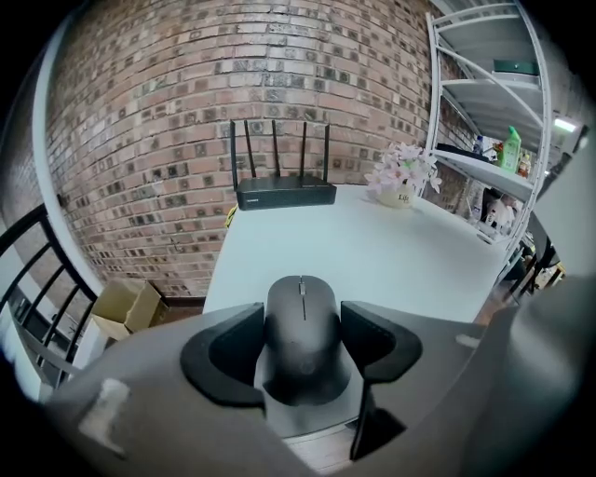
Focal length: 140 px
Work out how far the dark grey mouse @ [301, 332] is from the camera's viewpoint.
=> About 8.0 centimetres.
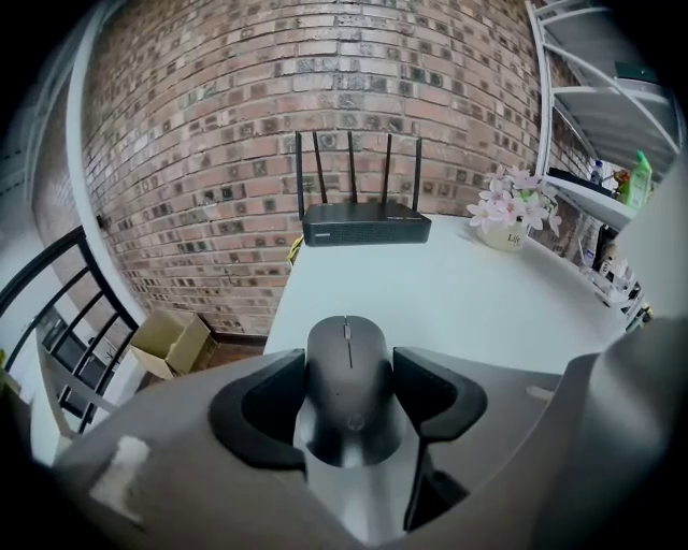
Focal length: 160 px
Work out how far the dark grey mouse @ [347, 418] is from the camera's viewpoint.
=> About 8.0 centimetres.
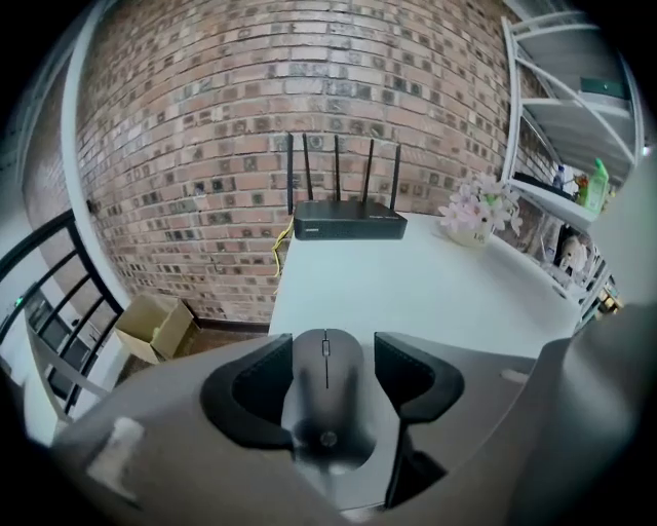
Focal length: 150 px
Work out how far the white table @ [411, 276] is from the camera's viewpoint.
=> About 22.7 centimetres.
